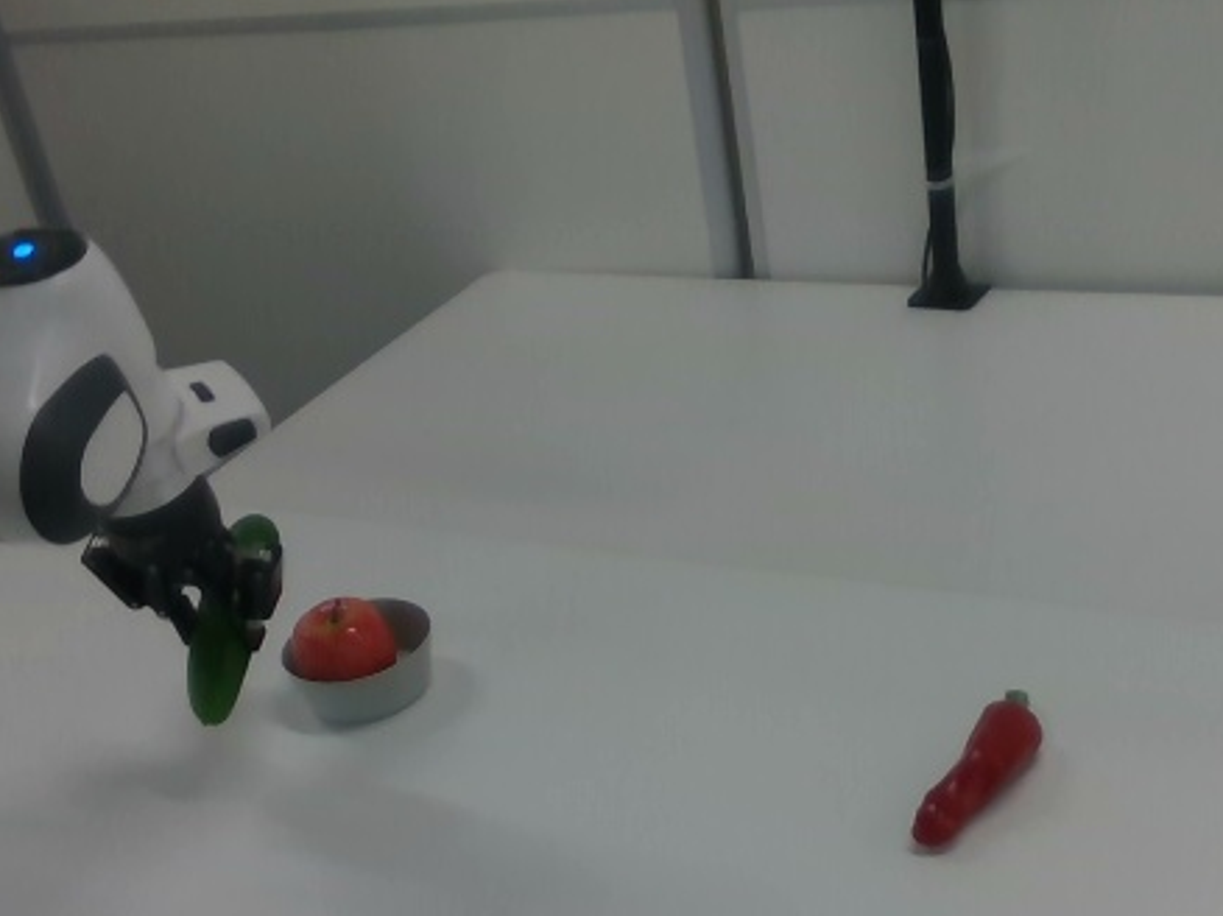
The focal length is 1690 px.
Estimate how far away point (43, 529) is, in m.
0.947
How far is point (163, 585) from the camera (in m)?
1.174
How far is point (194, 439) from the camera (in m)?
1.070
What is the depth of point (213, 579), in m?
1.169
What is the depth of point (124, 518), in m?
1.093
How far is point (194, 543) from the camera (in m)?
1.122
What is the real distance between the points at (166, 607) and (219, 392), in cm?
18.6
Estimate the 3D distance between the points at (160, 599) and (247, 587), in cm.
5.9
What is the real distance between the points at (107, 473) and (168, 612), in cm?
25.8
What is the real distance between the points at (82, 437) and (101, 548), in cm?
24.9
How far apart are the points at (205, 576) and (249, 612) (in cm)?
5.1
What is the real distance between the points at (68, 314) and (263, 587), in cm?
26.3
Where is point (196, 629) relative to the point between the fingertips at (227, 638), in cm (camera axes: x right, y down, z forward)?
-2.3, -0.6, 0.0
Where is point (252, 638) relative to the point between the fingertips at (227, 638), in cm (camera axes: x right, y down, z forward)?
2.4, 0.0, -2.0
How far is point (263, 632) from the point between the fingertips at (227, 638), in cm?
3.4
